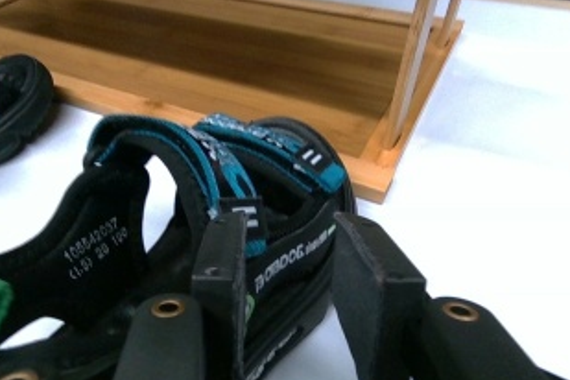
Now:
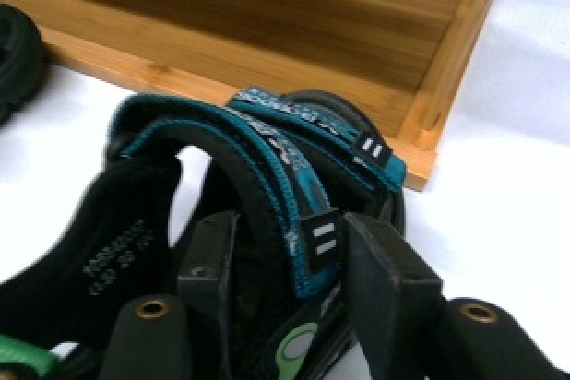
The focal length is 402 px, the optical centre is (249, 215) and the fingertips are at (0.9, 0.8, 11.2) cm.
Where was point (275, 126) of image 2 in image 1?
[228, 141]
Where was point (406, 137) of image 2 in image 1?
[368, 156]
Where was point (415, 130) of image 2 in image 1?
[377, 150]
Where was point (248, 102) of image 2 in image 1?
[209, 124]
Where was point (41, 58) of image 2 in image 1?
[51, 98]
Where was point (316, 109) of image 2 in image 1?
[274, 130]
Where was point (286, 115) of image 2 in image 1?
[239, 133]
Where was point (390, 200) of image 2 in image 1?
[331, 200]
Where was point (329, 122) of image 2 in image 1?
[277, 138]
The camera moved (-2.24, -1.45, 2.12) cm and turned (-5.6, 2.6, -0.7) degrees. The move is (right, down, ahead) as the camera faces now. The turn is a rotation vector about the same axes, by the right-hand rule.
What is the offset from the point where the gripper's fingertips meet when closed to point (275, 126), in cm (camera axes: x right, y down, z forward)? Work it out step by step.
Match in image 1: (228, 141)
Lens distortion: small
Without the rotation = (228, 141) rotated by (5.6, -2.6, 0.7) degrees = (210, 99)
Disparity in x = 210 - 275 = -65 px
Pixels from centre = 210 - 249 = -39 px
Depth = (focal length × move right - pixels from centre × move ahead) / disparity = (402 × (-2.24) - (-39) × 2.12) / (-65) = (-900.48 - (-82.68)) / (-65) = -817.8 / (-65) = 12.6 cm
Right of the camera = (x - centre x) × depth / focal length = (275 - 249) × 12.6 / 402 = 0.8 cm
Down from the camera = (y - centre y) × depth / focal length = (126 - 215) × 12.6 / 402 = -2.8 cm
From the fingertips = (right, down, depth) - fingertips = (0.8, -2.8, 12.6) - (0.9, 0.8, 11.2) = (-0.1, -3.6, 1.4) cm
Would closing now pinch that exact spot? no
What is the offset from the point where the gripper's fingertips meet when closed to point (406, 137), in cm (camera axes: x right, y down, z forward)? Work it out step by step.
Match in image 1: (368, 156)
Lens distortion: small
Without the rotation = (368, 156) rotated by (5.6, -2.6, 0.7) degrees = (351, 118)
Disparity in x = 351 - 406 = -55 px
Pixels from centre = 351 - 249 = 102 px
Depth = (focal length × move right - pixels from centre × move ahead) / disparity = (402 × (-2.24) - 102 × 2.12) / (-55) = (-900.48 - 216.24) / (-55) = -1116.72 / (-55) = 20.3 cm
Right of the camera = (x - centre x) × depth / focal length = (406 - 249) × 20.3 / 402 = 7.9 cm
Down from the camera = (y - centre y) × depth / focal length = (137 - 215) × 20.3 / 402 = -3.9 cm
From the fingertips = (right, down, depth) - fingertips = (7.9, -3.9, 20.3) - (0.9, 0.8, 11.2) = (7.0, -4.7, 9.1) cm
Would closing now pinch that exact spot? no
